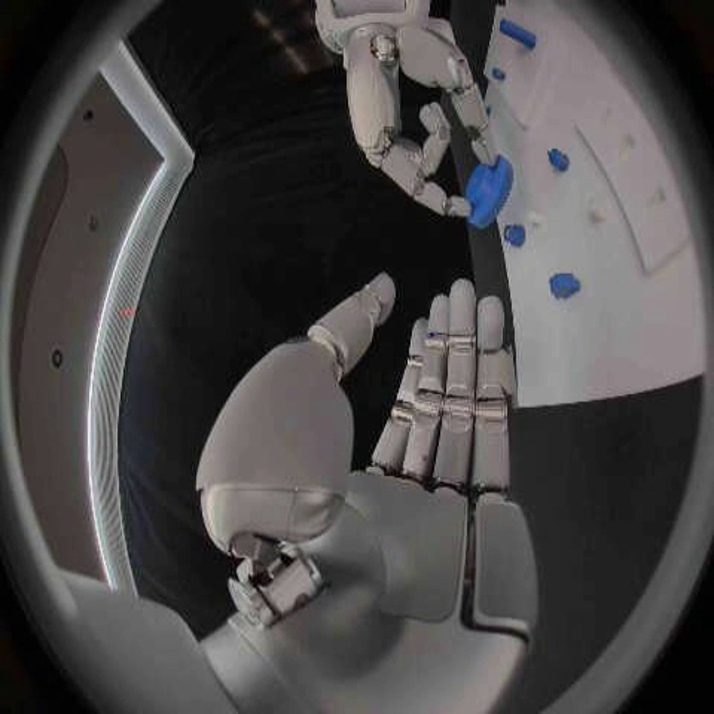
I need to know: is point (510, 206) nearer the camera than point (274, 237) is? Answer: Yes.
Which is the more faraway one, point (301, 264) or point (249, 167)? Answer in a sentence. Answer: The farther one is point (249, 167).
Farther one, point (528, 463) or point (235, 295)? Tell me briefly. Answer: Point (235, 295).
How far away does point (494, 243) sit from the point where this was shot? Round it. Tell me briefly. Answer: 10 in, roughly.
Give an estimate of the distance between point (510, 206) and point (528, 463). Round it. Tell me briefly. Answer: Approximately 10 in.
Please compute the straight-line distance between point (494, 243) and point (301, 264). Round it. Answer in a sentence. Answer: My estimate is 24 in.
